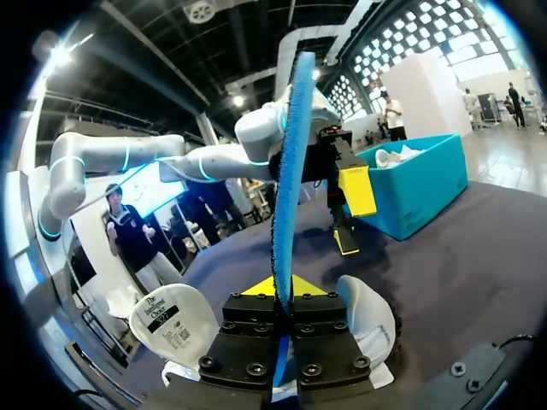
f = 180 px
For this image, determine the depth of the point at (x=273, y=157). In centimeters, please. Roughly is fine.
23 centimeters
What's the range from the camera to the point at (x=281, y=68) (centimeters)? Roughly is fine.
459 centimeters
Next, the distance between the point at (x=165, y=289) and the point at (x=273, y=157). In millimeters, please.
196 millimeters
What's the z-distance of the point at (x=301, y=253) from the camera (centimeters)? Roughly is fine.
42 centimeters
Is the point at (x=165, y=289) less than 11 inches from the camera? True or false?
true
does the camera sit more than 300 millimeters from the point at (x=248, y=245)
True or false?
true
